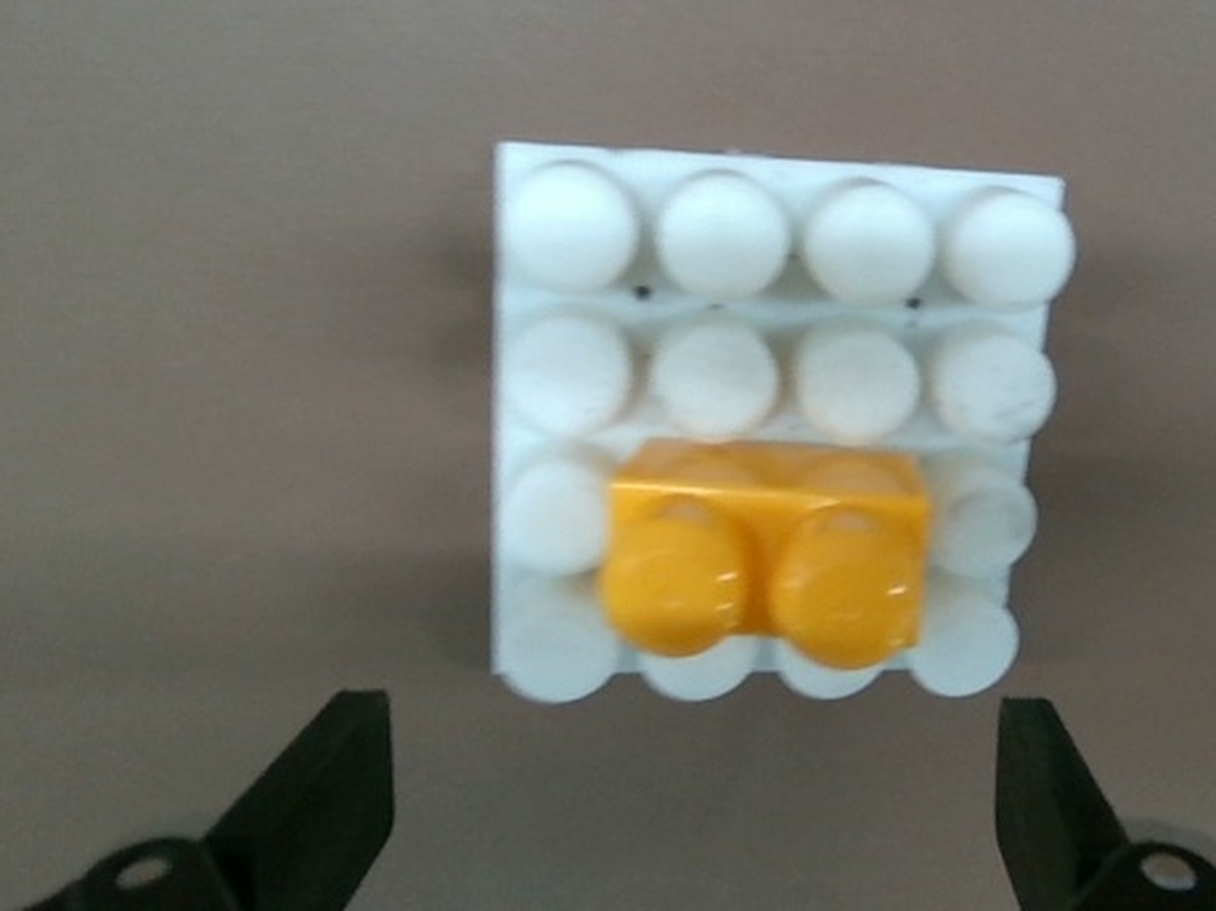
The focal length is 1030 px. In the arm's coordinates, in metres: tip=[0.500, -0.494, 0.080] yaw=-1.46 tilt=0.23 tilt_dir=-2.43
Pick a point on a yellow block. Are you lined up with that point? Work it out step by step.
Yellow block: pixel (745, 536)
Where the gripper would land: (687, 624)
Gap right in the image ≈ 0.012 m
Gap up in the image ≈ 0.011 m
Image right, in the arm's axes = (cos(yaw), sin(yaw)) = (cos(-1.46), sin(-1.46)) = (0.111, -0.994)
Image up, in the arm's axes = (-sin(yaw), cos(yaw)) = (0.994, 0.111)
Move = gap right × image right + gap up × image up = 0.012 × (0.111, -0.994) + 0.011 × (0.994, 0.111) = (0.012, -0.011) m
New position = tip + move = (0.500, -0.494) + (0.012, -0.011) = (0.512, -0.505) m
Length of the move = √(0.012² + (-0.011)²) = 0.016 m
Lined up (within 0.02 m)? 0.016 < 0.02, so yes
